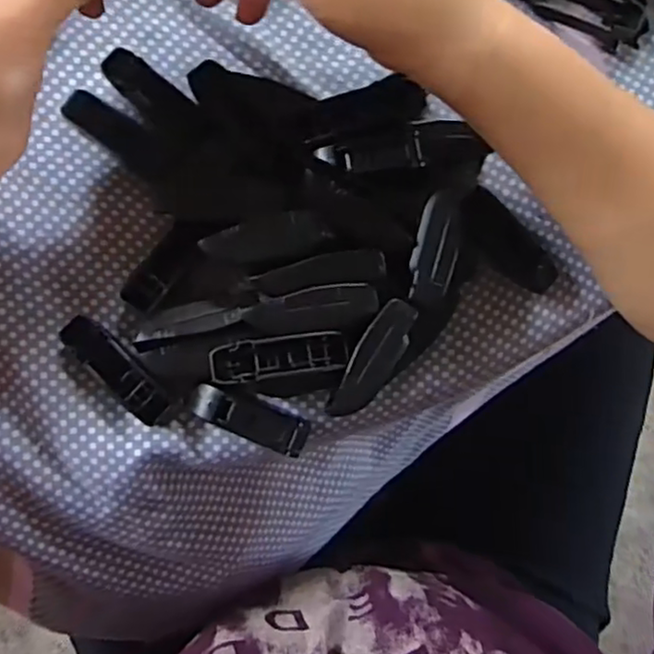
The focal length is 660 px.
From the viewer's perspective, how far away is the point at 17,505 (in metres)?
0.301

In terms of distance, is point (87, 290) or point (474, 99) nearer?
point (474, 99)

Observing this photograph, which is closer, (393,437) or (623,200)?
(623,200)

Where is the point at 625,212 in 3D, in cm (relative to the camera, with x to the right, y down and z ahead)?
(11.5, -4.4, 25.5)

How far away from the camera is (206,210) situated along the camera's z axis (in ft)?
0.919

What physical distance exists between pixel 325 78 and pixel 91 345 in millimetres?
161

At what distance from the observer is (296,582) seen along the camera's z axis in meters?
0.394

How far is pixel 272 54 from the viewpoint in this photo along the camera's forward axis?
0.991 ft

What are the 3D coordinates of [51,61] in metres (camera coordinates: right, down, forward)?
(-0.124, -0.119, 0.297)

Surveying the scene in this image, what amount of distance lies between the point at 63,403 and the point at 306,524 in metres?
0.177

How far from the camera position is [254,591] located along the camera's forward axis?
0.389m

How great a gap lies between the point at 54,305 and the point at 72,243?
29 millimetres

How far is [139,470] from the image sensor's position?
0.962 ft

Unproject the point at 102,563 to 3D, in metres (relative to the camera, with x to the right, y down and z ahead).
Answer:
(-0.111, 0.117, 0.327)

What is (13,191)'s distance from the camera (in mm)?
294

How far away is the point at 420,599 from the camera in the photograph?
0.343 m

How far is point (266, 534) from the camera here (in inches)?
14.89

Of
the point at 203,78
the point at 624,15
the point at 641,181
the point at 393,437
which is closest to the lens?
the point at 641,181

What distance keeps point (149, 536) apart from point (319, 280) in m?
0.151

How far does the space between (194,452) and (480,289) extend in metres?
0.152

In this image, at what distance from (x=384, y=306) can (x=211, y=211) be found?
0.083 m

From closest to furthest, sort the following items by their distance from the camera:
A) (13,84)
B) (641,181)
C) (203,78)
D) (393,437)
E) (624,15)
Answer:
(13,84), (641,181), (203,78), (624,15), (393,437)

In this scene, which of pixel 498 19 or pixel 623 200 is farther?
pixel 623 200
